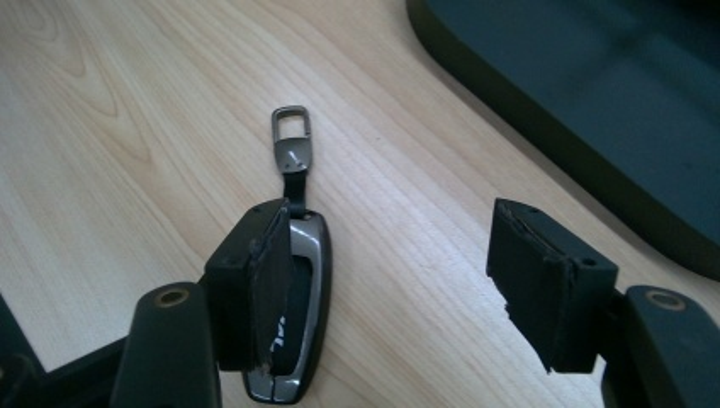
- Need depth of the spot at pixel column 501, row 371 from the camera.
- 17.4 centimetres
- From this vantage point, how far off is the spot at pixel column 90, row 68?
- 23.0 centimetres
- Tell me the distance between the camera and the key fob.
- 16.5 centimetres
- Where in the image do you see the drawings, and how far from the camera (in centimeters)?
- Not visible
